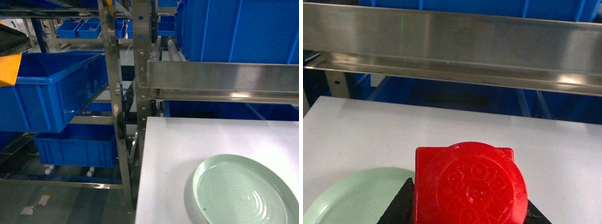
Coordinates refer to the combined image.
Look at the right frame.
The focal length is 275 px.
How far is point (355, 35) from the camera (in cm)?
39.5
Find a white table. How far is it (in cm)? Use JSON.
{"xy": [381, 134], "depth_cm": 44.5}
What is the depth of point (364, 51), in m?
0.407
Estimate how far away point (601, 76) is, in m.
0.382
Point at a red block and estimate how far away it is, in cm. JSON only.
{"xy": [469, 196], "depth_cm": 7.4}
